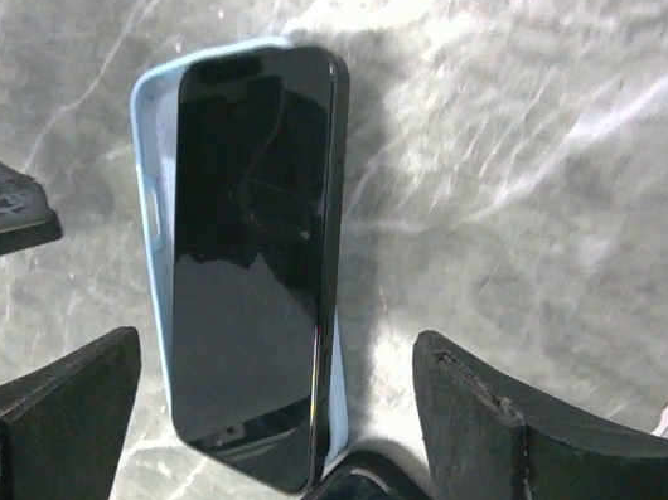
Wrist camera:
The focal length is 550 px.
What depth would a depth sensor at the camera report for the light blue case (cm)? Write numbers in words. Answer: Twenty-two centimetres
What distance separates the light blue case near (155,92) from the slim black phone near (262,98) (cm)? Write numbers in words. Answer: Six centimetres
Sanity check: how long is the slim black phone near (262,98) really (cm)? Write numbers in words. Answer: Fifteen centimetres
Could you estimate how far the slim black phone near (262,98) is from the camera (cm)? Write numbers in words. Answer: Eighteen centimetres
